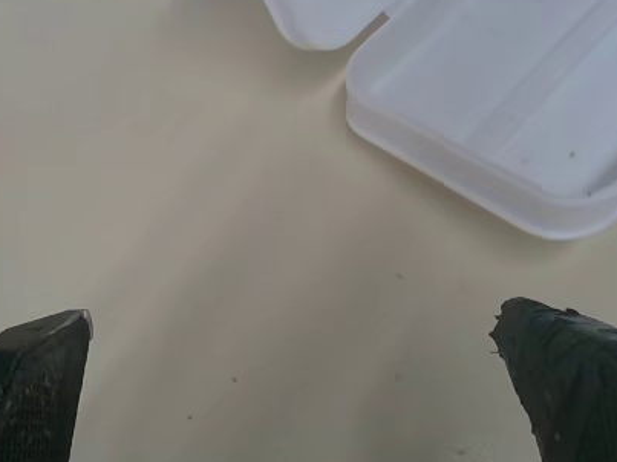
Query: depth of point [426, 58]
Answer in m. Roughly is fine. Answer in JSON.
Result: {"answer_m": 0.20}
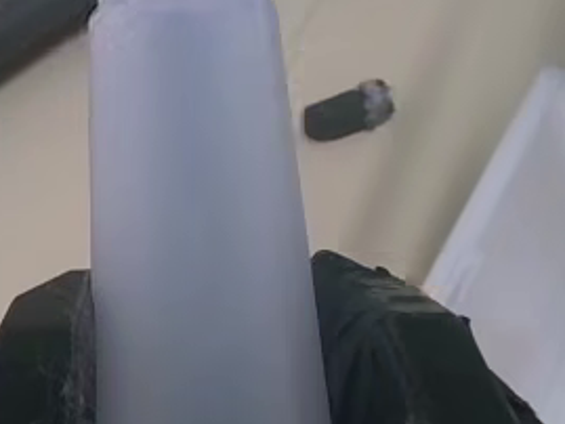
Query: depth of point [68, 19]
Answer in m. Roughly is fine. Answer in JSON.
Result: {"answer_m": 0.45}
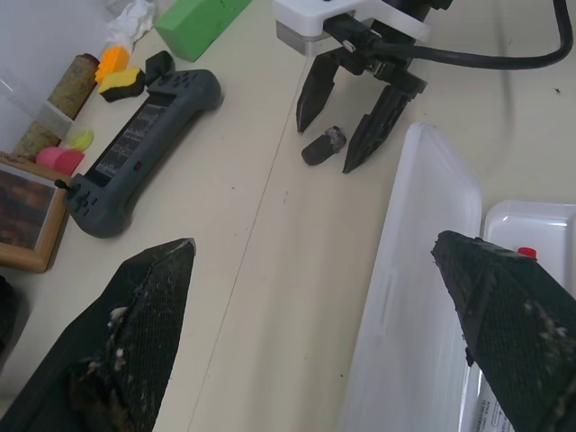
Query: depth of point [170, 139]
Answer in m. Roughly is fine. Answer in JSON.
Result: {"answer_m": 0.38}
